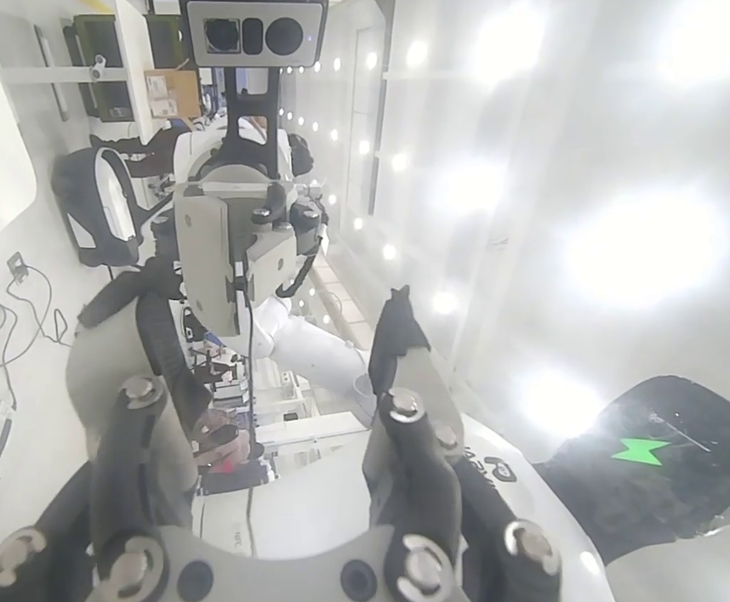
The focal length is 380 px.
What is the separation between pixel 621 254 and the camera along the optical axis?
161.05 inches

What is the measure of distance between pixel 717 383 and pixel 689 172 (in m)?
1.695

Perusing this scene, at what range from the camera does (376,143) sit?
6.626 metres

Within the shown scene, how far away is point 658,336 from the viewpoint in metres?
3.937

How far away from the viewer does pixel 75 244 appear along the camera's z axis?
209.8 centimetres

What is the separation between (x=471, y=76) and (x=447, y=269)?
7.898 feet

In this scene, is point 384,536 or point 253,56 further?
point 253,56

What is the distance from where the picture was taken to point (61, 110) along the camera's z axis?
6.924 feet

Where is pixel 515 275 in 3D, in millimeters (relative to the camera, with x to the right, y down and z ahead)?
(1664, -290, 4926)

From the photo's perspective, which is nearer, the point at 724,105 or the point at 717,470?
the point at 717,470

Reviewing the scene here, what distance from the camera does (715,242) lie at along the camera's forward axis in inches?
141.40

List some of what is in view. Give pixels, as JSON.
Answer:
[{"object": "thin dark zip tie", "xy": [242, 290]}]

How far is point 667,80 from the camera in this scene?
371.0 cm

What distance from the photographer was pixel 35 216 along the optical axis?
65.81 inches

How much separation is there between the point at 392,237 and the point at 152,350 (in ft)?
21.614

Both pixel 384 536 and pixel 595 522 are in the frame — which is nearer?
pixel 384 536

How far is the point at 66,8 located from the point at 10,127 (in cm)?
322.6

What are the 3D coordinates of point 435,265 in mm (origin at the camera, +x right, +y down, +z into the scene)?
(942, -506, 5938)
